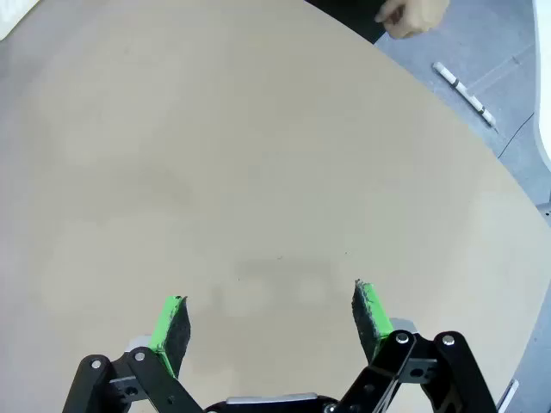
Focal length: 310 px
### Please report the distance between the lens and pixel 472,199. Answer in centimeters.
32.7 centimeters

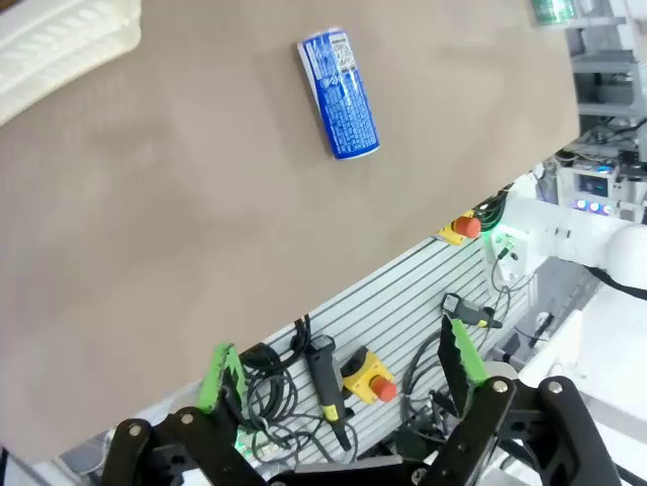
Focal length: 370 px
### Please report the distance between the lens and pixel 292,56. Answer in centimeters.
35.7 centimeters

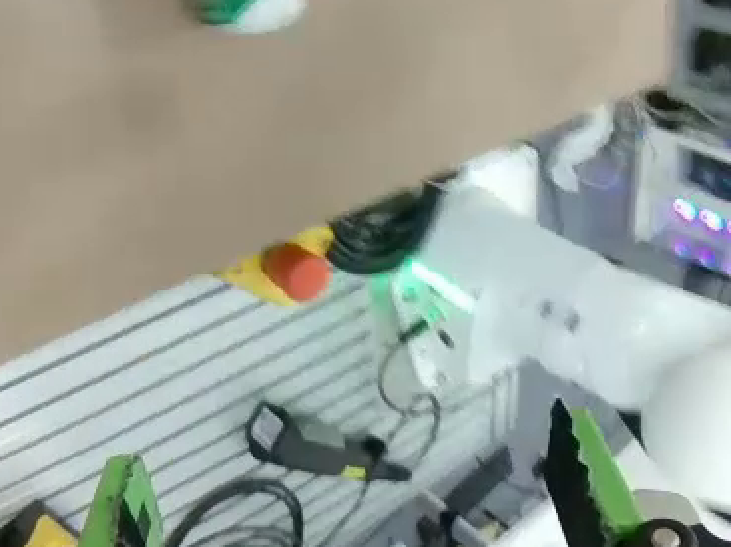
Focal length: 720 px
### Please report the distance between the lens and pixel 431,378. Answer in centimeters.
79.3 centimeters

